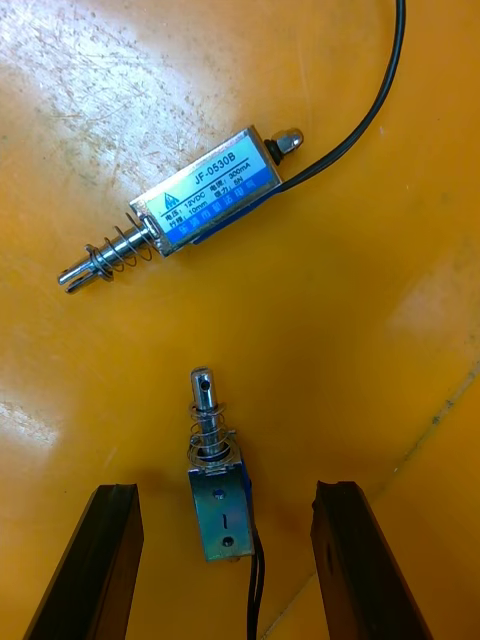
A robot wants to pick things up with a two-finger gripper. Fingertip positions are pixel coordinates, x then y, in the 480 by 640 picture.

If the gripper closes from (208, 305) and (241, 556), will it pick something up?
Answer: Yes

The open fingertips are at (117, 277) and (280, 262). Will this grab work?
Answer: No

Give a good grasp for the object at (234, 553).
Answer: [[148, 457], [280, 434]]

